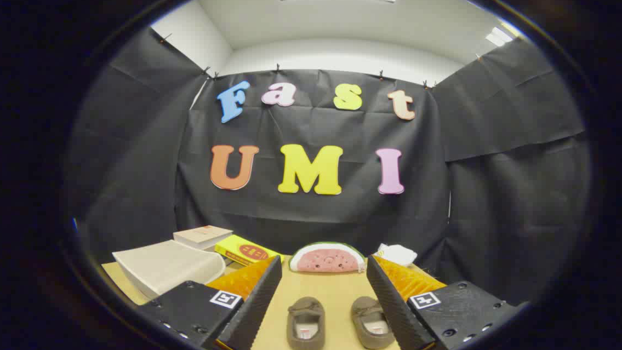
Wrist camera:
What's the as-the-crow-flies distance from the watermelon-slice toy near (x=326, y=258) to the pale wooden tabletop near (x=335, y=290)? Roughly is fine.

The estimated distance from the pale wooden tabletop near (x=335, y=290) to the watermelon-slice toy near (x=326, y=258) is 16 centimeters.

Depth reading at point (x=337, y=141)? Roughly is fine.

The camera sees point (x=337, y=141) at a depth of 100 centimeters.

distance point (x=237, y=136) and point (x=427, y=194)
Roughly is fine.

As the crow flies, point (x=237, y=136) to point (x=427, y=194) is 126 centimeters.

depth from camera for the watermelon-slice toy near (x=326, y=258)
Roughly is fine.

The distance from the camera to the watermelon-slice toy near (x=326, y=258) is 59 centimeters.

